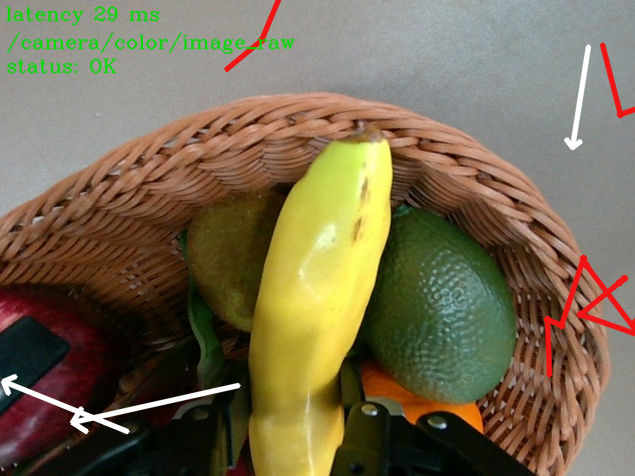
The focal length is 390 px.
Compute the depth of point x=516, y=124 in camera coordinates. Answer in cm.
19.5

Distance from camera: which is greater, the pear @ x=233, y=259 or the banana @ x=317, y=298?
pear

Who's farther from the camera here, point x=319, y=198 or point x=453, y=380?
point x=453, y=380

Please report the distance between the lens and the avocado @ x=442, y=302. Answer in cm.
14.2

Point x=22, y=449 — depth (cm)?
14.8

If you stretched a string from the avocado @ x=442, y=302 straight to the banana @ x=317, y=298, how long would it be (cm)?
5.0

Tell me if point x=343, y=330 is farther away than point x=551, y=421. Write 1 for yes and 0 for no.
0

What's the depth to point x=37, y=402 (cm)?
14.7

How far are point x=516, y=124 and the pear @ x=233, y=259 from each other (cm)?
15.6

